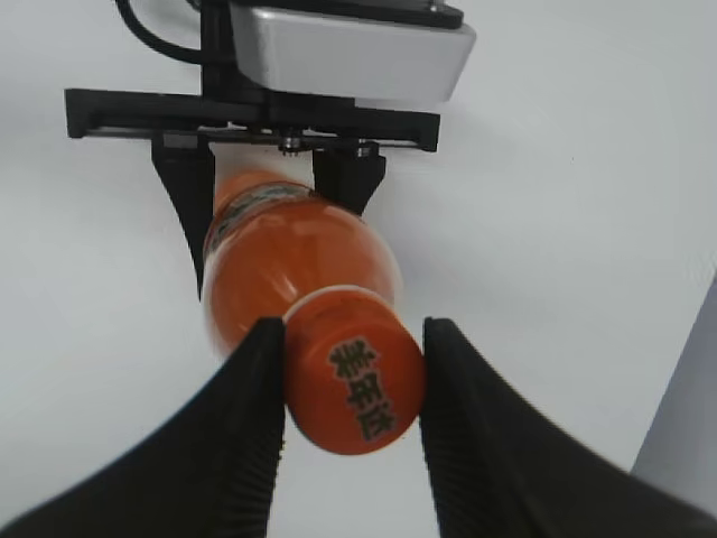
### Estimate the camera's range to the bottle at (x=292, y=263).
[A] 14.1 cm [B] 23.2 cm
A

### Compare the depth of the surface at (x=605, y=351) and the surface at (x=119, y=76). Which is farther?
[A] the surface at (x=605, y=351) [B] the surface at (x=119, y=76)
A

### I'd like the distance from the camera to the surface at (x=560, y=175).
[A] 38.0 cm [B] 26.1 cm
A

